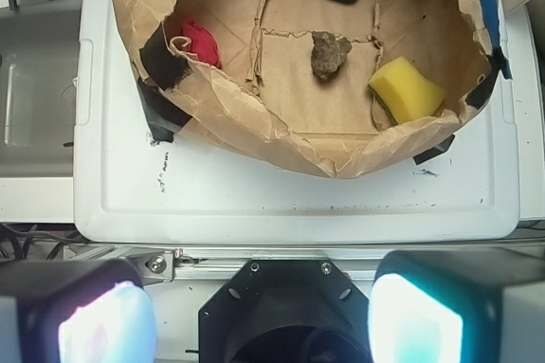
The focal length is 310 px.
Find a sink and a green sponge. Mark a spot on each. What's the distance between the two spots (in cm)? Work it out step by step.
Sink: pixel (14, 99), depth ≈ 37.2 cm
Green sponge: pixel (407, 89), depth ≈ 23.7 cm
Offset across the image ≈ 41.5 cm
Depth offset = 37.2 − 23.7 = 13.5 cm
Distance = √(offset across the image² + depth offset²) = √(41.5² + 13.5²) = 43.6 cm
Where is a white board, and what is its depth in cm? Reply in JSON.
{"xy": [290, 204], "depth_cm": 27.5}
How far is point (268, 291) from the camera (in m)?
0.253
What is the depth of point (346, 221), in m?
0.272
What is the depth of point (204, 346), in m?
0.255
